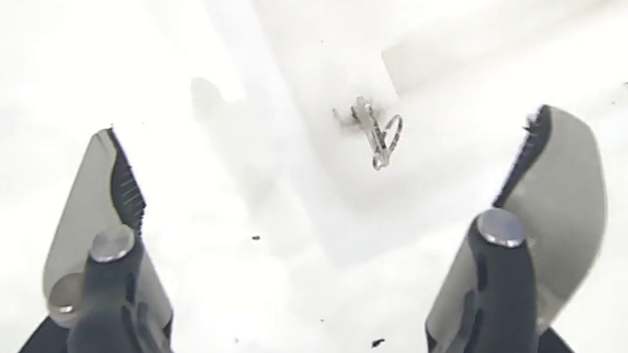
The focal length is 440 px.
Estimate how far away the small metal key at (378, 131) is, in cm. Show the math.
Physical span ≈ 2.5 cm
Opposite edges: (355, 101), (394, 151)
Span in the image = sqrt((394 - 355)^2 + (151 - 101)^2) = 63 px
Depth = focal length * physical span / span in the image = 440 * 2.5 / 63 = 17.5 cm
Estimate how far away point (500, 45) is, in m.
0.165
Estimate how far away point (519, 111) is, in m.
0.170
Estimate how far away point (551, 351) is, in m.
0.083
